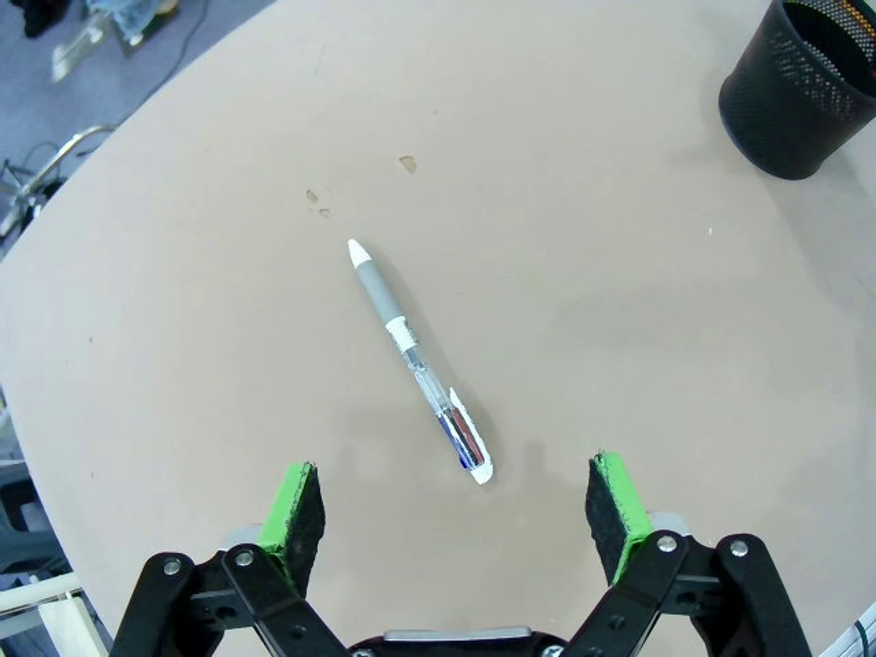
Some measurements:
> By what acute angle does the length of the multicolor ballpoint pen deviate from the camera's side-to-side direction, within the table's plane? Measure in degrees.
60
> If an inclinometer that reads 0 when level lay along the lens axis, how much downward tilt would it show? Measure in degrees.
79
